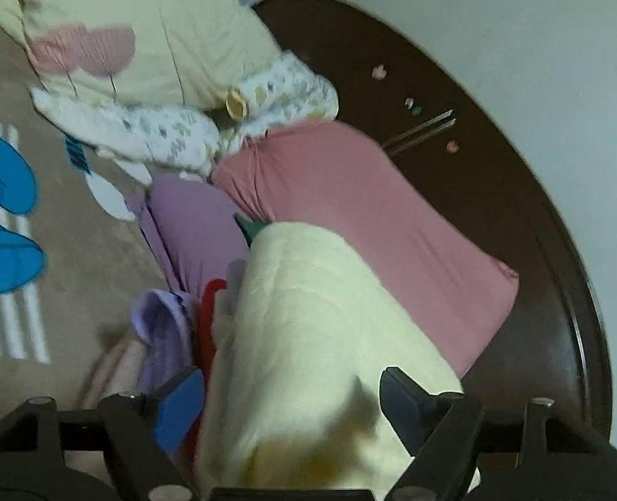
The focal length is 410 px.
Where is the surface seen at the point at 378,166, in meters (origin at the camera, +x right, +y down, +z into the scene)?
(0.137, -0.166, 0.794)

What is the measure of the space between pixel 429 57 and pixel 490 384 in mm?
790

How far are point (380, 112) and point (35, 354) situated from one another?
0.832 metres

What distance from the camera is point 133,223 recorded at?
1.605ft

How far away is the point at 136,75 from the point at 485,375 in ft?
2.528

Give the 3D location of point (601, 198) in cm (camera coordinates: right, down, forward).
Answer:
(62.1, -12.2, 70.9)

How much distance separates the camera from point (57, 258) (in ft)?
1.156

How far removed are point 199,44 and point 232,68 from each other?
0.314 feet

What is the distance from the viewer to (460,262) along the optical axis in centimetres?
70.3

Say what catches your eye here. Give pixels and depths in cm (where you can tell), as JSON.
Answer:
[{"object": "printed baby garment", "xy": [192, 129], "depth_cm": 68.3}, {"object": "pale yellow folded garment", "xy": [319, 322]}]

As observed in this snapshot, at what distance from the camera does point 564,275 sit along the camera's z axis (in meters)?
0.675

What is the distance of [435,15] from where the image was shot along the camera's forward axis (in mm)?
977

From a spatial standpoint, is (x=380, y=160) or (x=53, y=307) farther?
(x=380, y=160)

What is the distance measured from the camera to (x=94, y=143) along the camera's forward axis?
0.493 meters

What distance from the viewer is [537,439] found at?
0.068 m

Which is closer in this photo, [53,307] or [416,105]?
[53,307]

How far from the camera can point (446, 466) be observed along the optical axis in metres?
0.066

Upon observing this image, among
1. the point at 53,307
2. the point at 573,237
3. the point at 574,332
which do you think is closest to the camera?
the point at 53,307
